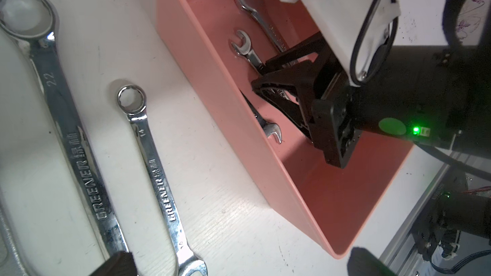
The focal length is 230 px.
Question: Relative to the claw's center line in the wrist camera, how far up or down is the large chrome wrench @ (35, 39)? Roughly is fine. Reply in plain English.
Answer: To bring the jaws onto the large chrome wrench @ (35, 39) vertically in the wrist view, the gripper should travel 0.07 m up.

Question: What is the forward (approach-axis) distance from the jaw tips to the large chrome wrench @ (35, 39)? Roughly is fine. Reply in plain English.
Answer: The remaining forward travel before the fingers are even with the large chrome wrench @ (35, 39) is 0.10 m.

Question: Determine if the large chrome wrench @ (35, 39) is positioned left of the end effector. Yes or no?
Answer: Yes.

